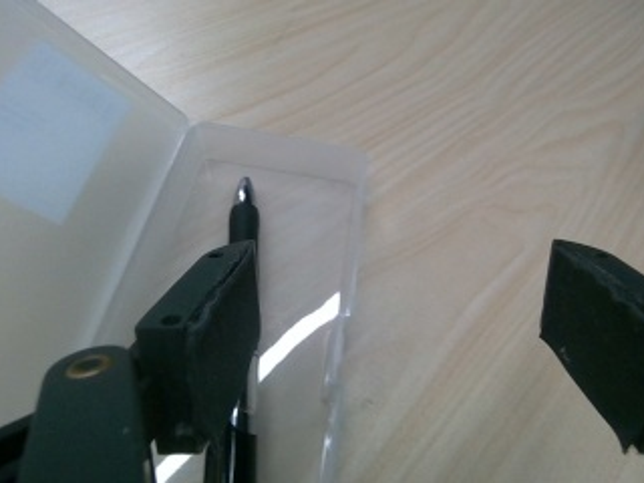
distance from pixel (9, 168) to the light wood counter at (494, 111)?
21.6 cm

Give me the range from the camera to pixel (481, 425).
14.4 cm

Which of pixel (9, 168) and the light wood counter at (494, 111) is at the front, depth-wise?
pixel (9, 168)

What's the range from the camera to pixel (284, 353)?
15.2 cm

